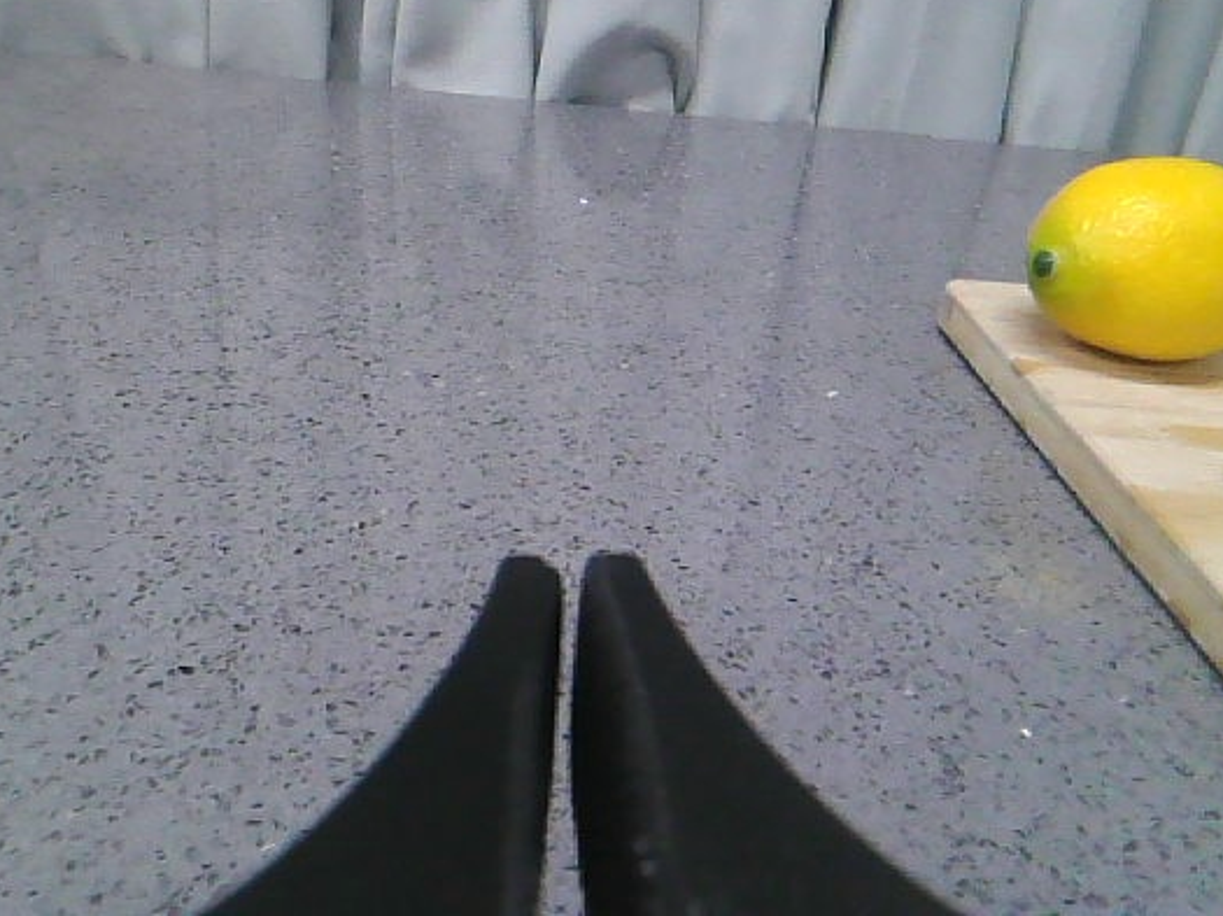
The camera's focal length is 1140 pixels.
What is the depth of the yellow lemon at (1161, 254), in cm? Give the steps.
True span ≈ 6.5 cm
Edge pixels: (1161, 157), (1161, 362)
Span in the image = 362 − 157 = 205 px
Distance from the camera = focal length × true span / span in the image = 1140 × 6.5 / 205 = 36.1 cm
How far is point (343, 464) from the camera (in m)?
0.303
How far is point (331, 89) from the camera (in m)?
0.696
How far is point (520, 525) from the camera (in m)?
0.285
